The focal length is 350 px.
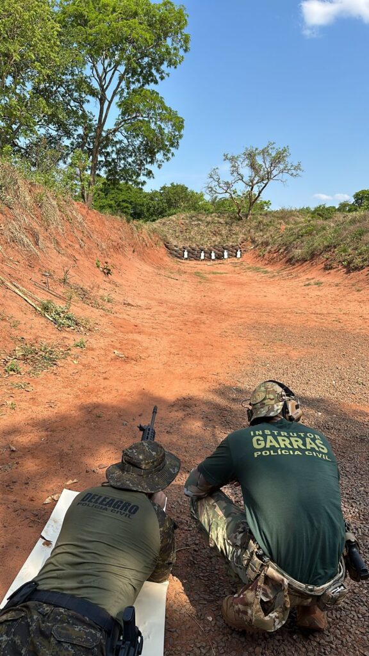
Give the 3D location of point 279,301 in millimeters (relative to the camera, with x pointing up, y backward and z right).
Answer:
(885, -11797, 3168)

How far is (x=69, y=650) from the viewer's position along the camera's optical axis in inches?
49.9

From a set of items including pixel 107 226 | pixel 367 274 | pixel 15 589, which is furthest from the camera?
pixel 107 226

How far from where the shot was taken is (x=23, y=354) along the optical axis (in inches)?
203

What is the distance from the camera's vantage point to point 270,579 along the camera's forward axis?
5.68 ft

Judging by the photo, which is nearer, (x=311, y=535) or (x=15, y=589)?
(x=311, y=535)

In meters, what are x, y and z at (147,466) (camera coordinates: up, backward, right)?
(-0.83, -2.11, -0.22)

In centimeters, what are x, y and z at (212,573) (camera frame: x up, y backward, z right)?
(-162, -233, 18)

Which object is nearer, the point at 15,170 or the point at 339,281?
the point at 15,170

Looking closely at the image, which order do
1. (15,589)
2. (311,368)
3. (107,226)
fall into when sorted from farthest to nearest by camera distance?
(107,226) → (311,368) → (15,589)

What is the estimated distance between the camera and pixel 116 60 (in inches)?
704

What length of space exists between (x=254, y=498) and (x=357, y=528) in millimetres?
1378

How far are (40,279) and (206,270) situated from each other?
529 inches

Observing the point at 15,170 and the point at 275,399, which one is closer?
the point at 275,399

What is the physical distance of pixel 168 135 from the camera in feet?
64.0

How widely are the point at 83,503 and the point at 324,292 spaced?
11.9 m

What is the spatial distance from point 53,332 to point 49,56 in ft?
44.6

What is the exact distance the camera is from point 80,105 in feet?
66.1

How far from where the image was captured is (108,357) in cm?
594

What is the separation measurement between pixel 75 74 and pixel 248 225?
15.4 meters

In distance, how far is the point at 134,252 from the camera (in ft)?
55.8

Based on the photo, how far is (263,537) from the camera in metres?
1.80

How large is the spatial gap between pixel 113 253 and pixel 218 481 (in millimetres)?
12838
